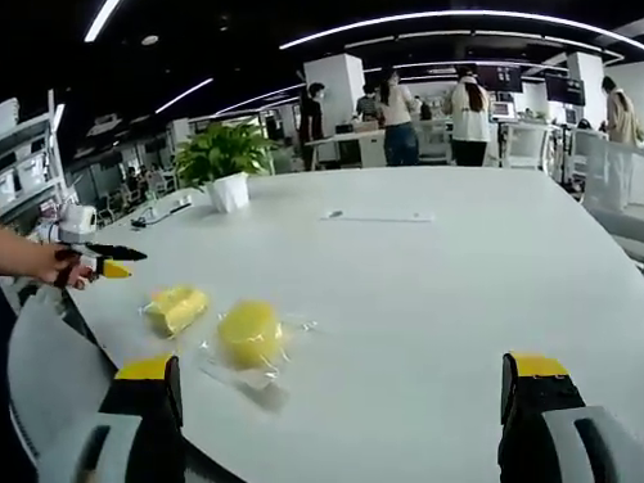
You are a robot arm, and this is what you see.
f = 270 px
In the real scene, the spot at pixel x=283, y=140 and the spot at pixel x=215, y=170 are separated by 5401 mm, point to point.
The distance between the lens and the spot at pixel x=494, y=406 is 176 mm.
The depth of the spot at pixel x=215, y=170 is 854 mm.
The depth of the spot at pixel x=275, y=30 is 3167 mm.
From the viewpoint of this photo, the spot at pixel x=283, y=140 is 5825 mm away.
